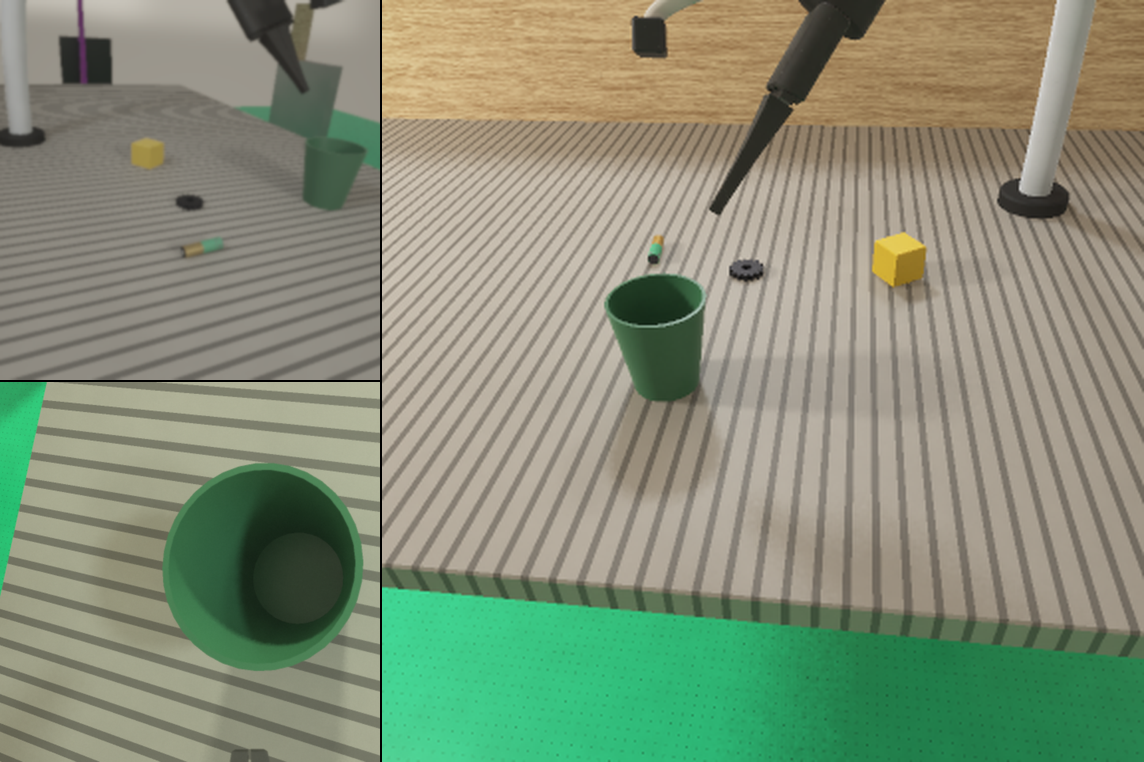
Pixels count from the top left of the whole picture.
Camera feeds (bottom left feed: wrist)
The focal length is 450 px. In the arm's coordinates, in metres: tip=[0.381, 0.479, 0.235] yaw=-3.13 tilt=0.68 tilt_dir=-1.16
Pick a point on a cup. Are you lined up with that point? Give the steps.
Cup: at (262, 566)
Where the gripper would land if lowered vertically: (329, 671)
Error right in the picture: about -0.038 m
Error up in the picture: about 0.063 m
Picture right, in the arm's axes = (cos(yaw), sin(yaw)) = (cos(-3.13), sin(-3.13)) = (-1.000, -0.012)
Picture up, in the arm's axes = (-sin(yaw), cos(yaw)) = (0.012, -1.000)
Move = error right * picture right + error up * picture up = -0.038 * (-1.000, -0.012) + 0.063 * (0.012, -1.000) = (0.039, -0.063) m
Goal = tip + move = (0.381, 0.479) + (0.039, -0.063) = (0.420, 0.416) m
Distance to move = sqrt(0.039^2 + (-0.063)^2) = 0.074 m
Lined up (within 0.02 m)? 0.074 >= 0.02, so no
